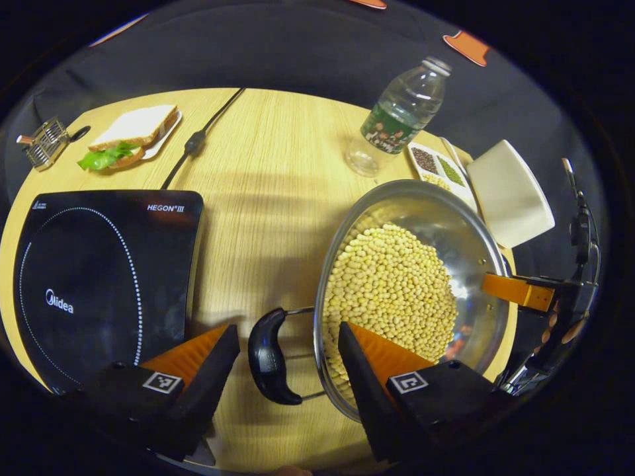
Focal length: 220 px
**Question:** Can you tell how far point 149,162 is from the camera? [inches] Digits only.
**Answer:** 7.1

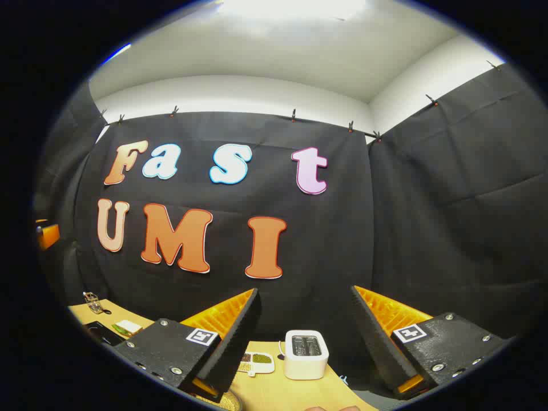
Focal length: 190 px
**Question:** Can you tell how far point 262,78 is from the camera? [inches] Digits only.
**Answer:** 51.7

